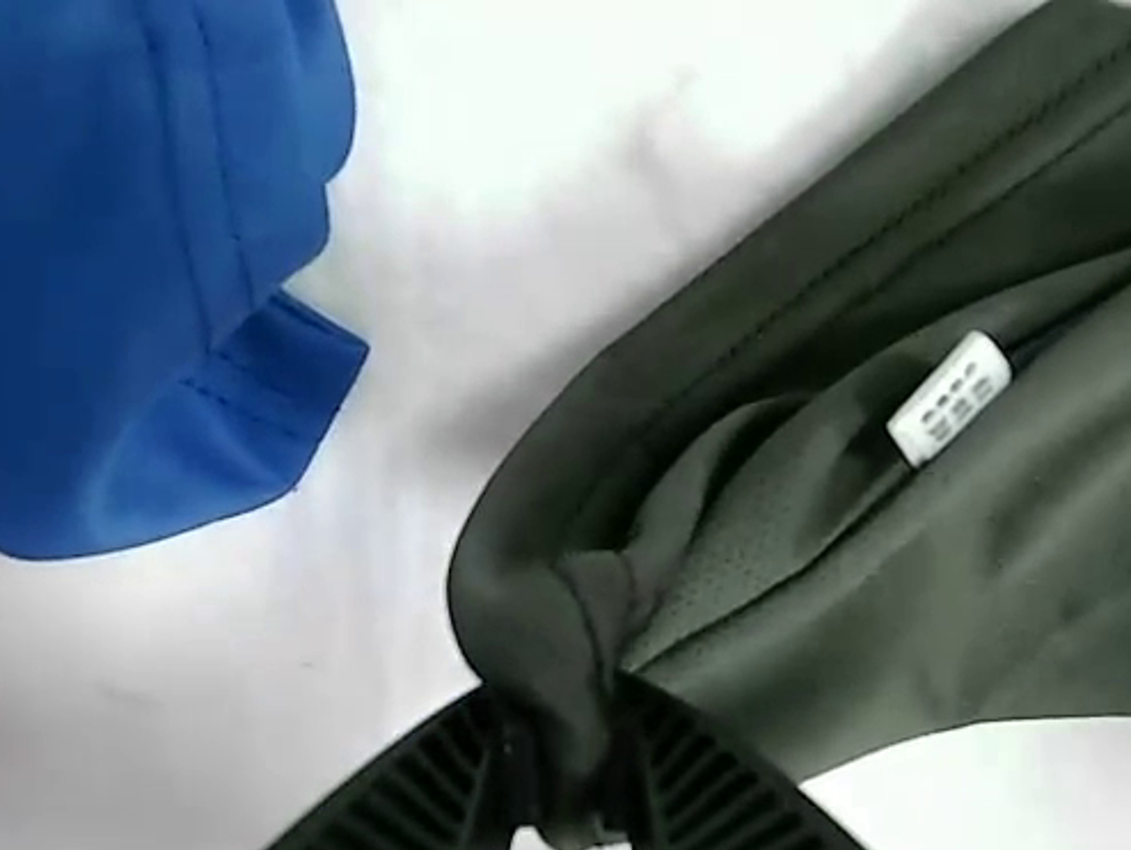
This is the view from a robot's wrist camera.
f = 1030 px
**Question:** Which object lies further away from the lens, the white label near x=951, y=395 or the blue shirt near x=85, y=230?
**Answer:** white label

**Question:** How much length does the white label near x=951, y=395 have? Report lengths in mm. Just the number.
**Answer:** 19

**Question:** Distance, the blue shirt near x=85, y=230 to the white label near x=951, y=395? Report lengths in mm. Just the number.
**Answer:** 116

